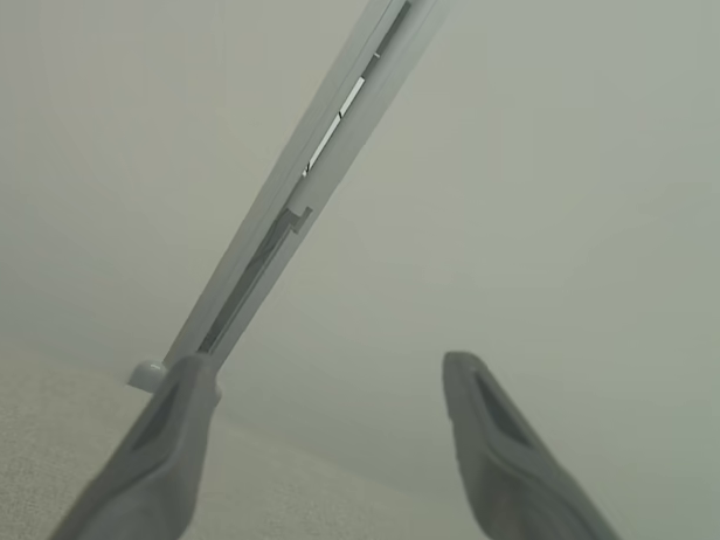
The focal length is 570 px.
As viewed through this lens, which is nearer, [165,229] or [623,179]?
[165,229]

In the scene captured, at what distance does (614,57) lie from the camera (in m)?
0.685

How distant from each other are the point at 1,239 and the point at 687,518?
3.824 feet

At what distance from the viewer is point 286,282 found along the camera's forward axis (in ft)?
2.321

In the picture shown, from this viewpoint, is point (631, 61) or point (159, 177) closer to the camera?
point (159, 177)

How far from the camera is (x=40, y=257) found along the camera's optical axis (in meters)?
0.625

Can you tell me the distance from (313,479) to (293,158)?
35.8 cm

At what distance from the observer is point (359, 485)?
1.579 ft

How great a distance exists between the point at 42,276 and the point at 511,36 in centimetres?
58.2

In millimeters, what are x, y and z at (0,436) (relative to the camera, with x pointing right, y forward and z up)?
(-195, 294, -90)

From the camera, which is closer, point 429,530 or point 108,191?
point 429,530

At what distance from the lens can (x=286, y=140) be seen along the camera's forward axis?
63.9cm

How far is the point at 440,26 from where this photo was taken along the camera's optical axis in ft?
2.089

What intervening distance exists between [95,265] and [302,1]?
1.175ft

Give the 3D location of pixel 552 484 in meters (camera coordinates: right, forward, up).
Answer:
(0.026, 0.075, -0.029)

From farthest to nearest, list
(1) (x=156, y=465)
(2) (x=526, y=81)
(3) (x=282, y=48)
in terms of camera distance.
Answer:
1. (2) (x=526, y=81)
2. (3) (x=282, y=48)
3. (1) (x=156, y=465)

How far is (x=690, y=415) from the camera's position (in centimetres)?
91.3

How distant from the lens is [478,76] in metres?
0.663

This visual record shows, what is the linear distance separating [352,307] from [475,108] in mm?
277

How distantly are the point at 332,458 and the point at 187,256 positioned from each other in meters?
0.367

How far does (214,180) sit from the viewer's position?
0.636 m

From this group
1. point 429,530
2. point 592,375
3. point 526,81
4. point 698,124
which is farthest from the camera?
point 592,375

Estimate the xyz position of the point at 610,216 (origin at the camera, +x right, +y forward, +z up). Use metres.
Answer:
(0.322, 0.759, 0.067)
